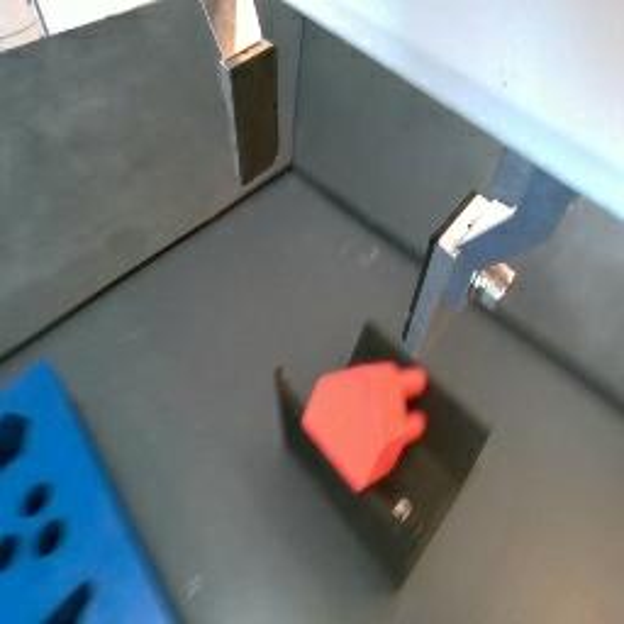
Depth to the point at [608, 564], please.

26.1 centimetres.

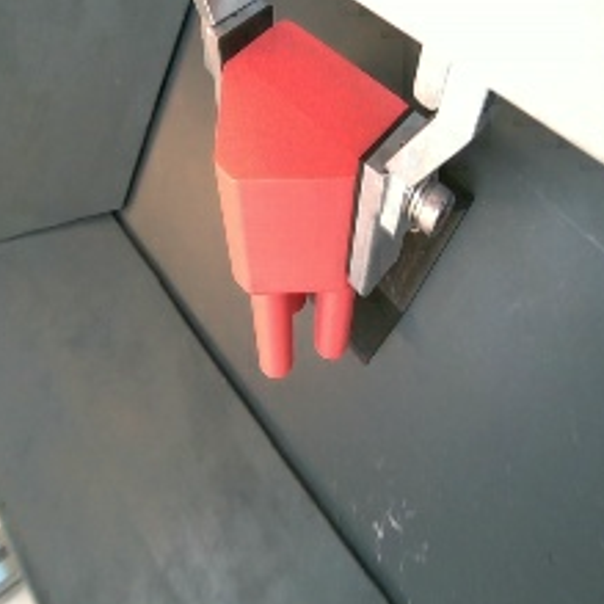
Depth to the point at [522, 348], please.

28.6 centimetres.

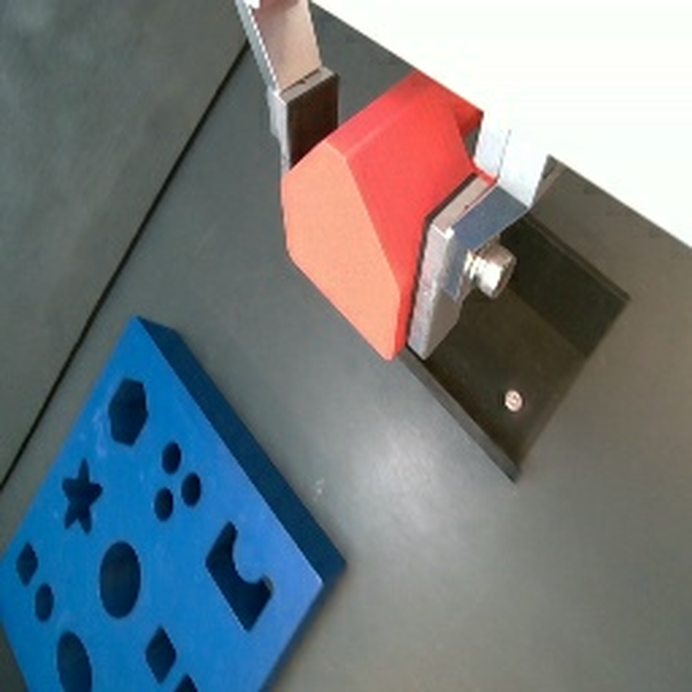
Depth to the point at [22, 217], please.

39.1 centimetres.

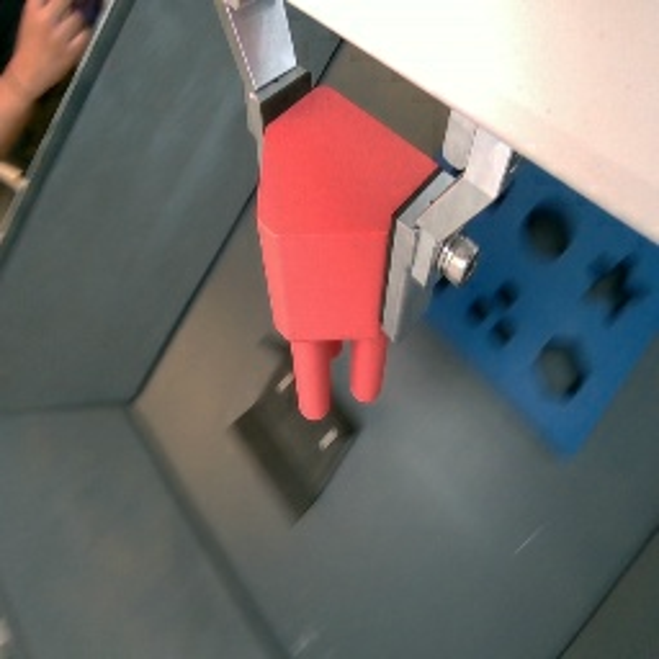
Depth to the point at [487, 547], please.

41.2 centimetres.

